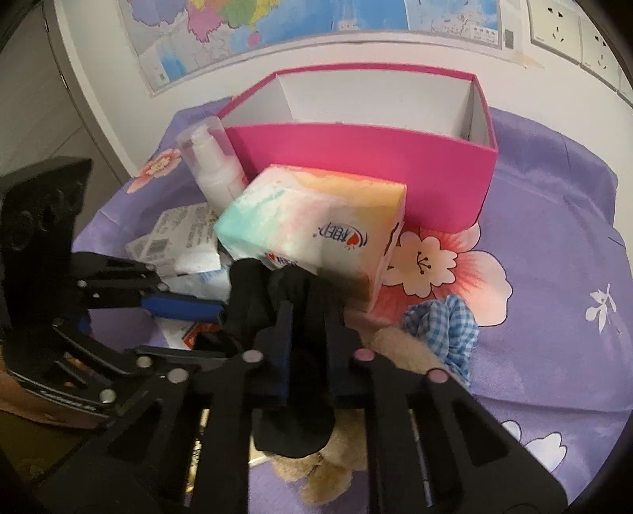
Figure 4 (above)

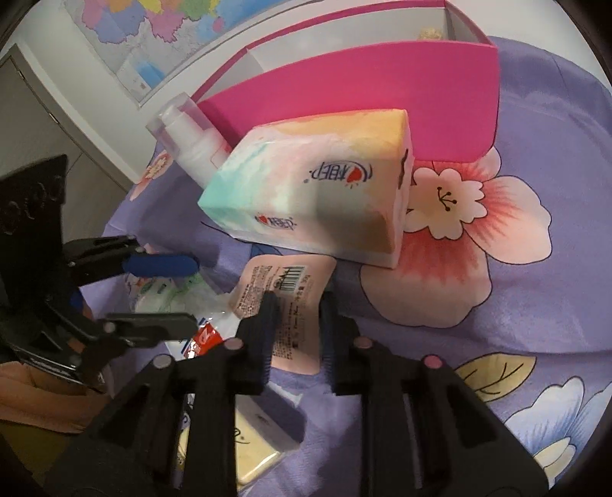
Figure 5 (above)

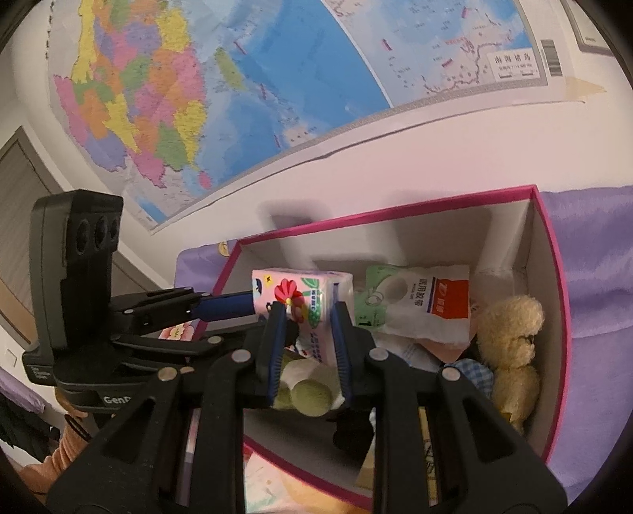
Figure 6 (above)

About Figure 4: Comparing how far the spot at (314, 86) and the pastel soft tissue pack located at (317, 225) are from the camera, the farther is the spot at (314, 86).
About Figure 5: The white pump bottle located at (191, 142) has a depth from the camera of 6.4 inches.
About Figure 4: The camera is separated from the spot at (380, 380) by 2.6 inches.
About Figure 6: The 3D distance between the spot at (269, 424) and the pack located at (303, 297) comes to 6.3 inches.
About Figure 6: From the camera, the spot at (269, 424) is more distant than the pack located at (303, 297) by 2.3 inches.
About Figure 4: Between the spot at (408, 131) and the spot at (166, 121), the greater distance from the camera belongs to the spot at (166, 121).
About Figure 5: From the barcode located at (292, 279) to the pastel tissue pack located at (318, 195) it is 2.0 inches.
